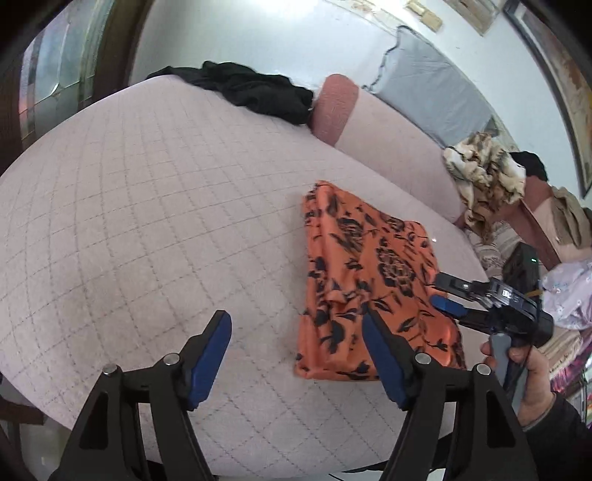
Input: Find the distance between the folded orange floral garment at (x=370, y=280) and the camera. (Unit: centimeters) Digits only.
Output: 22.0
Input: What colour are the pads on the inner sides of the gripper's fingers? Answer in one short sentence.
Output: The pads are blue.
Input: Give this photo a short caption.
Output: Folded floral cloth on a quilted bed
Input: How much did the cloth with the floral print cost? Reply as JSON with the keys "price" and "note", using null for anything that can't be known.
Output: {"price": null, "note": "The photo doesn't show what the cloth cost, so I can't tell."}
